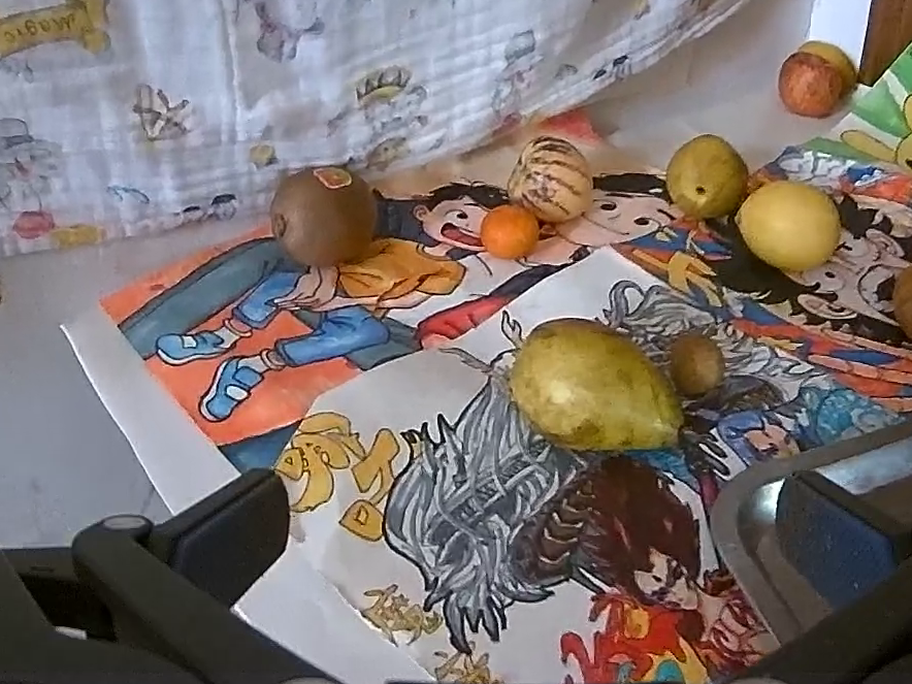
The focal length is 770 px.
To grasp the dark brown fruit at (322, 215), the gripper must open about 6.0 centimeters.
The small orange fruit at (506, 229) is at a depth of 43.9 centimeters.
